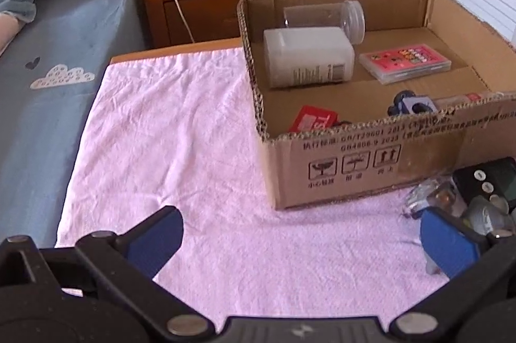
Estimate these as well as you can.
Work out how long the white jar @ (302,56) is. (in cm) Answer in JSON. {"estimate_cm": 9}
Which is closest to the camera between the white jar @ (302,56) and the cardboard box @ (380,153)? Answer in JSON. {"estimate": "cardboard box"}
